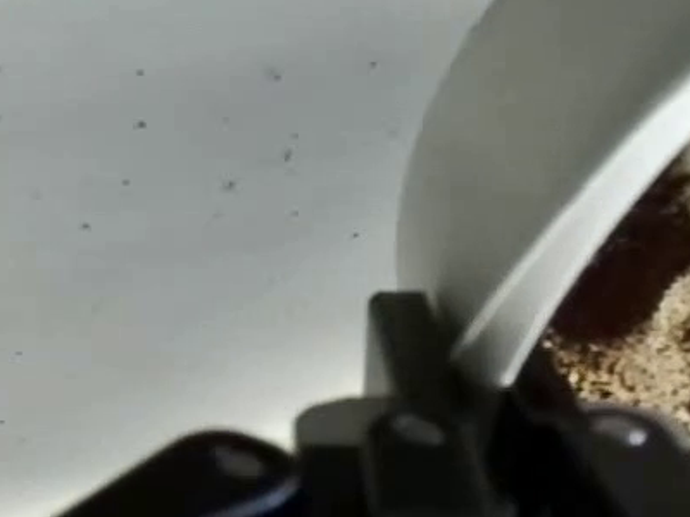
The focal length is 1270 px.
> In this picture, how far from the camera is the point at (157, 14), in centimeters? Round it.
It's roughly 22 cm from the lens.
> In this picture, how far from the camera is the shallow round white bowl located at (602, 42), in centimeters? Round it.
It's roughly 14 cm from the lens.
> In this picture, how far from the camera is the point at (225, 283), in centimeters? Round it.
It's roughly 28 cm from the lens.
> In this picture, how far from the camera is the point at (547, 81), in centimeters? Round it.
It's roughly 14 cm from the lens.
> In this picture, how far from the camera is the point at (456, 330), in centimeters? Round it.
It's roughly 15 cm from the lens.
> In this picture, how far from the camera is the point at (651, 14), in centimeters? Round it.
It's roughly 13 cm from the lens.
